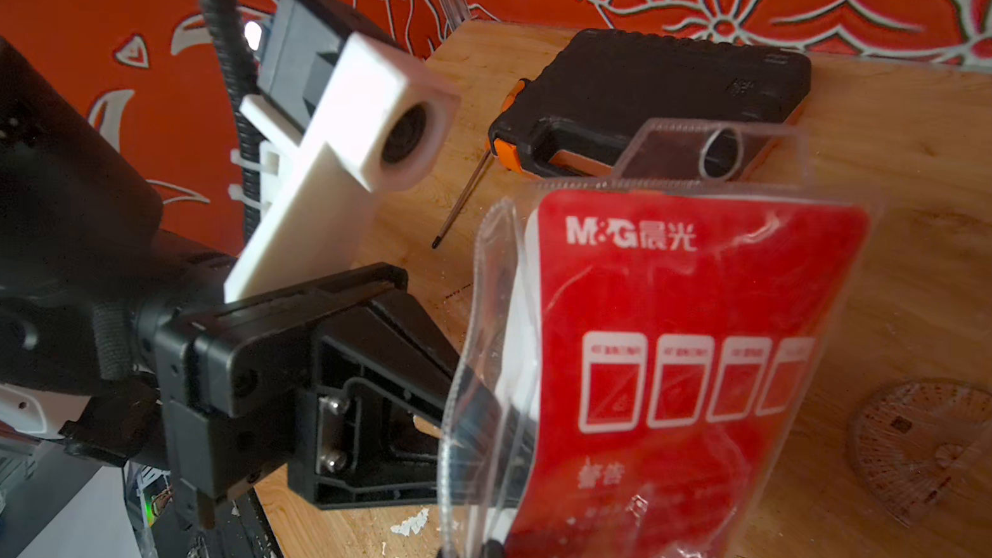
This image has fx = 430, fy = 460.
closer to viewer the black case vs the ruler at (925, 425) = the ruler
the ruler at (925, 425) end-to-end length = 9.0 centimeters
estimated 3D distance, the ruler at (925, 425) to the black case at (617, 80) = 38.0 centimeters
